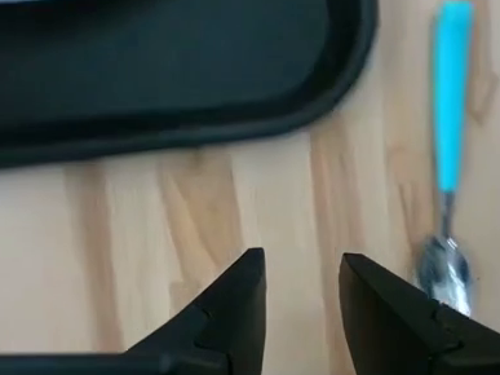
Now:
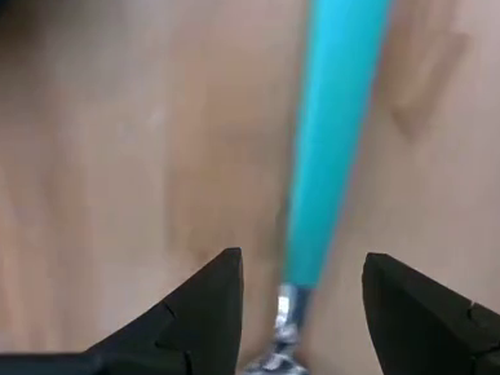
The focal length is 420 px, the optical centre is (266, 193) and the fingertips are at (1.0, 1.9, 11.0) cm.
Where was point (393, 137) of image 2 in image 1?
[474, 125]
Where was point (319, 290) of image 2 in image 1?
[458, 191]
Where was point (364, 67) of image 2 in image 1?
[459, 95]
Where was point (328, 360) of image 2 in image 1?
[469, 243]
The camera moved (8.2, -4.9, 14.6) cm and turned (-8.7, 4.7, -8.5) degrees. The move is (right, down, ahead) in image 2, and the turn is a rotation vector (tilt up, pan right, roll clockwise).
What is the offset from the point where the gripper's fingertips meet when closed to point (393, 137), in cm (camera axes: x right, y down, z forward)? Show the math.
In image 1: (474, 125)
Lens distortion: small
Corrected for the turn = (474, 125) rotated by (8.7, -4.7, 8.5) degrees = (451, 91)
Shift in x = 451 - 393 = 58 px
Pixels from centre = 451 - 266 = 185 px
Depth = (focal length * move right - pixels from centre * move ahead) / shift = (420 * 8.2 - 185 * 14.6) / 58 = (3444 - 2701) / 58 = 743 / 58 = 12.8 cm
Right of the camera = (x - centre x) * depth / focal length = (393 - 266) * 12.8 / 420 = 3.9 cm
Down from the camera = (y - centre y) * depth / focal length = (137 - 193) * 12.8 / 420 = -1.7 cm
Offset = (right, down, depth) - fingertips = (3.9, -1.7, 12.8) - (1.0, 1.9, 11.0) = (2.9, -3.6, 1.8) cm
Would the fingertips close on that exact spot? no
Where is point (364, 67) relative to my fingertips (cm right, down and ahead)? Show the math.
In image 1: (459, 95)
Lens distortion: small
Corrected for the turn = (459, 95) rotated by (8.7, -4.7, 8.5) degrees = (443, 58)
Shift in x = 443 - 364 = 79 px
Pixels from centre = 443 - 266 = 177 px
Depth = (focal length * move right - pixels from centre * move ahead) / shift = (420 * 8.2 - 177 * 14.6) / 79 = (3444 - 2584.2) / 79 = 859.8 / 79 = 10.9 cm
Right of the camera = (x - centre x) * depth / focal length = (364 - 266) * 10.9 / 420 = 2.5 cm
Down from the camera = (y - centre y) * depth / focal length = (67 - 193) * 10.9 / 420 = -3.3 cm
Offset = (right, down, depth) - fingertips = (2.5, -3.3, 10.9) - (1.0, 1.9, 11.0) = (1.5, -5.2, -0.1) cm
Would the fingertips close on that exact spot? no
